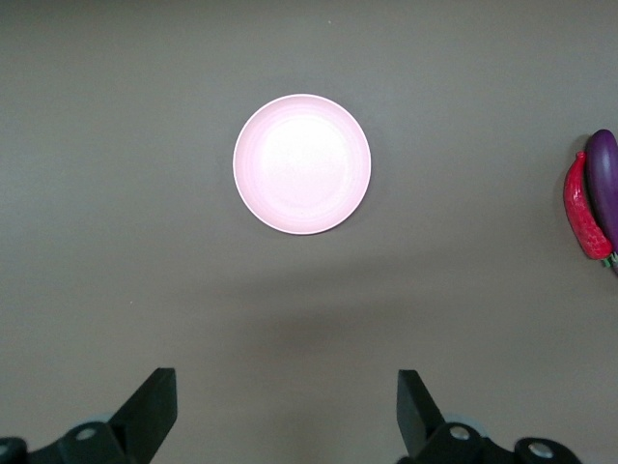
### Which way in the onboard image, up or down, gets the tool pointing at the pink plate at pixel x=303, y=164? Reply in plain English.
Up.

